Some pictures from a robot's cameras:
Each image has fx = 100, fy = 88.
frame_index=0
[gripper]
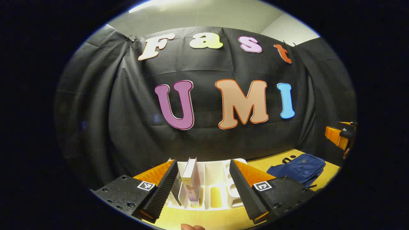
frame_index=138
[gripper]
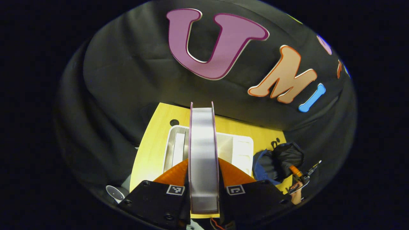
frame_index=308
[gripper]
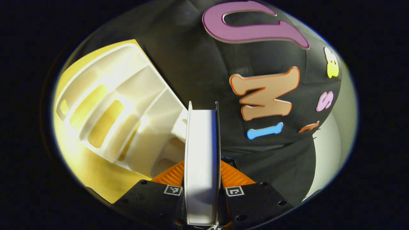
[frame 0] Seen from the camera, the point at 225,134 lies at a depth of 636 mm.
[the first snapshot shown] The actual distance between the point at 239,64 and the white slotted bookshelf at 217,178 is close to 805 mm.
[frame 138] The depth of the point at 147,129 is 501 mm.
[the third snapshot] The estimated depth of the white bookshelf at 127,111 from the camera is 293 mm.
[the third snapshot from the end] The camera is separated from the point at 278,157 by 623 mm.
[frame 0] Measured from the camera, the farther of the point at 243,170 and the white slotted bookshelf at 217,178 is the white slotted bookshelf at 217,178.
